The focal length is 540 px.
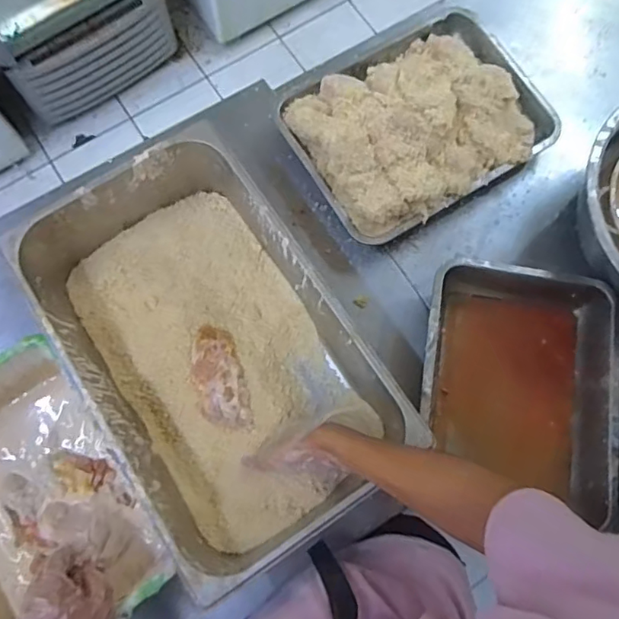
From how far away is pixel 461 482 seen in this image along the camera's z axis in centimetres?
51.4

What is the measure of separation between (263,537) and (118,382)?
294 mm

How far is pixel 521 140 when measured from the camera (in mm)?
869

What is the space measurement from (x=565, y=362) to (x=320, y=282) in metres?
0.391

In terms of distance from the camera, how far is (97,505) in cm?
71.8

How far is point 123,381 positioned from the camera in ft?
2.529

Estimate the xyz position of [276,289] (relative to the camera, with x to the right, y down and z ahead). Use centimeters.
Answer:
(-4.9, -2.9, 81.4)

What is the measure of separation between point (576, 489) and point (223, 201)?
66.3 cm

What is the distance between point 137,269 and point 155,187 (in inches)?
4.93

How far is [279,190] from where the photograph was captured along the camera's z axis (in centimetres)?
89.1

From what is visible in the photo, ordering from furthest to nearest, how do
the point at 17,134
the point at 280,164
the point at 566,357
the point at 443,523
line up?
the point at 17,134, the point at 280,164, the point at 566,357, the point at 443,523

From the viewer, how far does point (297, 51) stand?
210.3cm

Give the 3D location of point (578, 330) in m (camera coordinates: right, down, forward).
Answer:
(0.403, 0.031, 0.813)

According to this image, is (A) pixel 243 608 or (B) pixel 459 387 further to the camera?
(B) pixel 459 387

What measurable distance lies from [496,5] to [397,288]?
592mm

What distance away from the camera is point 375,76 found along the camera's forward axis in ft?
2.850

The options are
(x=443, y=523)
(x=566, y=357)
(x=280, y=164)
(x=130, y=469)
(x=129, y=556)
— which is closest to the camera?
(x=443, y=523)

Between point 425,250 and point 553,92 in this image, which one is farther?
point 553,92

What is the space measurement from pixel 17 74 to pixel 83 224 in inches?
49.69

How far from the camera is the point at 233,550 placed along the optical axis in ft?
2.237

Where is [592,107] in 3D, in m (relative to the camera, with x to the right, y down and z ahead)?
(0.486, -0.346, 0.937)

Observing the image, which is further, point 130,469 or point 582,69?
point 582,69

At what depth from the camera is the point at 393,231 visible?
32.16 inches
